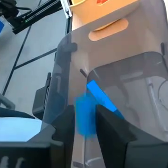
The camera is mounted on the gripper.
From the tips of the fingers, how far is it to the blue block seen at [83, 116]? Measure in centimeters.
1.2 cm
